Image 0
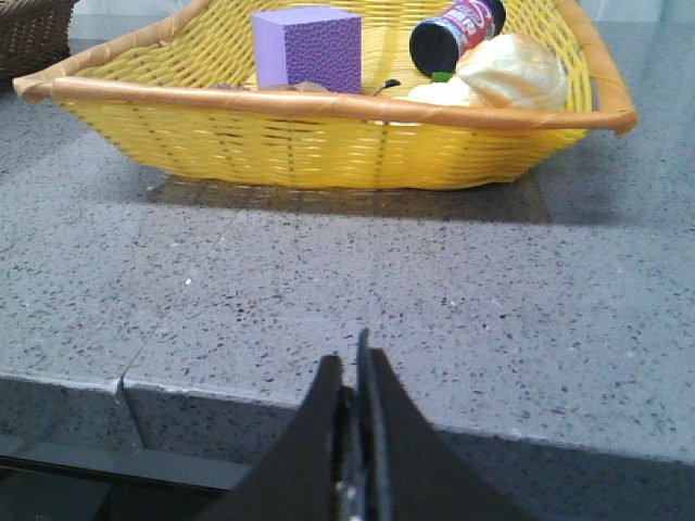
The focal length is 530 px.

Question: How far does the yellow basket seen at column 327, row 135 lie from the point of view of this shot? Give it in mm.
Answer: 256 millimeters

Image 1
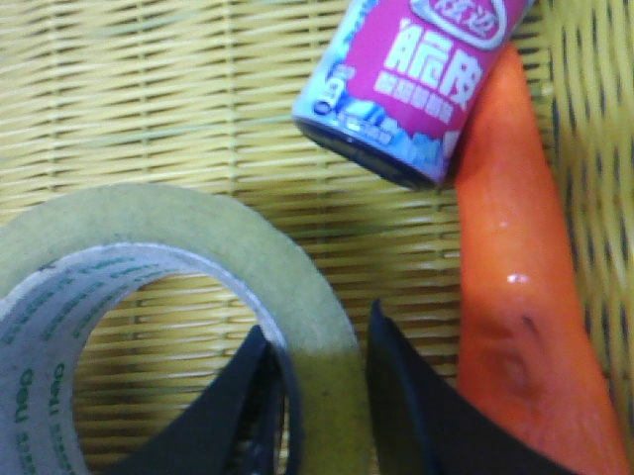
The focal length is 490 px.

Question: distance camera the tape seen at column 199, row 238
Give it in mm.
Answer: 98 millimeters

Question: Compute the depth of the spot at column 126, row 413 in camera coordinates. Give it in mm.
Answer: 168 millimeters

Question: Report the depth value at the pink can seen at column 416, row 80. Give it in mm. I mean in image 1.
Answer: 124 millimeters

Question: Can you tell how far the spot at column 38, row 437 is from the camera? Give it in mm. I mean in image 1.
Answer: 121 millimeters

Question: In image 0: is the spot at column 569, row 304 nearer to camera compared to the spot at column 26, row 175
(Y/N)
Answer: Y

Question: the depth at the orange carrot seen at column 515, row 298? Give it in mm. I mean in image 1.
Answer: 122 millimeters

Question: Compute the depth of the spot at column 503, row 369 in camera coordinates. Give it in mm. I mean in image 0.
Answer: 192 millimeters

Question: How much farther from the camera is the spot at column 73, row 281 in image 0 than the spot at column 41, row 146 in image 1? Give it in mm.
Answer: 53 millimeters

